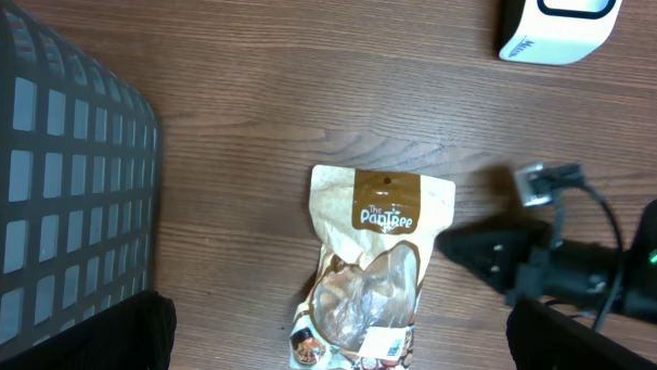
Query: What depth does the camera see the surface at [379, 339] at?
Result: Around 36.7 cm.
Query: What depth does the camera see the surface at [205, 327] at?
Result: Around 39.9 cm.
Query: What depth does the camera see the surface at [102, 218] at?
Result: Around 27.2 cm.
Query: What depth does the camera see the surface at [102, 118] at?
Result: Around 25.9 cm.
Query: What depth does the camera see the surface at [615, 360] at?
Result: Around 6.0 cm.
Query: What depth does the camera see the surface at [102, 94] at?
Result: Around 25.7 cm.
